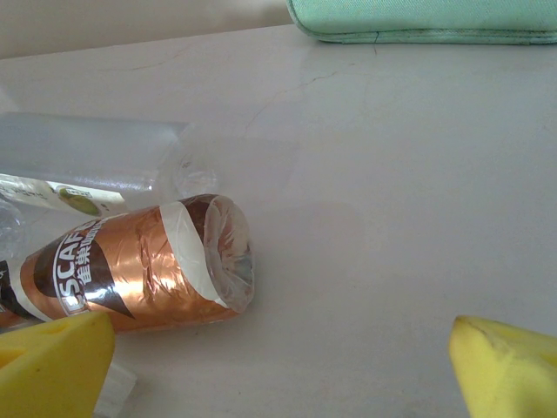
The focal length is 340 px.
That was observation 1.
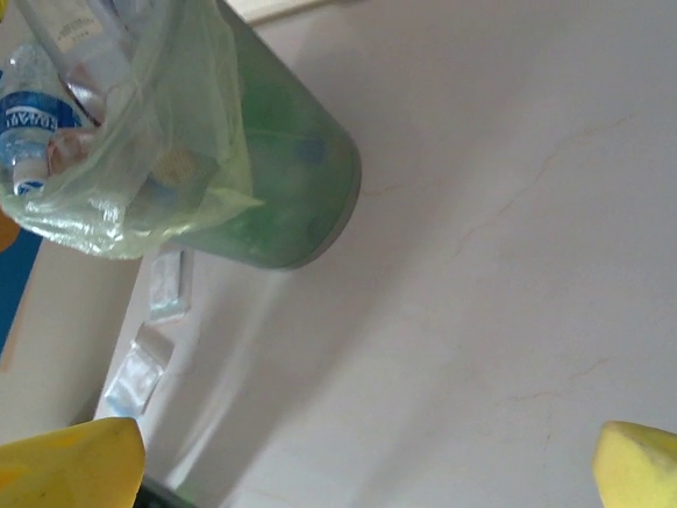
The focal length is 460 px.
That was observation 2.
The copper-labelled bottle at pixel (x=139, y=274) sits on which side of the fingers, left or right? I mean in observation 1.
left
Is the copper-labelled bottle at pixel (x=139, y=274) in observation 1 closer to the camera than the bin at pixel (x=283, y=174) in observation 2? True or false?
True
